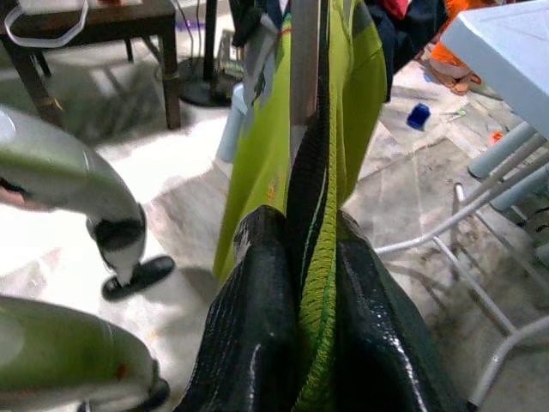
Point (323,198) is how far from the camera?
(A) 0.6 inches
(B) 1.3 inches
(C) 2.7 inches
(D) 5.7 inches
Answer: (C)
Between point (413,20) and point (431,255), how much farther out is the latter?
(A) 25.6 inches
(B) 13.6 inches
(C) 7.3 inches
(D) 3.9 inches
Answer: (B)
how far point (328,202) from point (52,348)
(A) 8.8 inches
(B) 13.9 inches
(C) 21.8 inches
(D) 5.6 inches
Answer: (B)
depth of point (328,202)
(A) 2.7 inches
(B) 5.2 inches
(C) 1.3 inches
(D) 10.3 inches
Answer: (A)
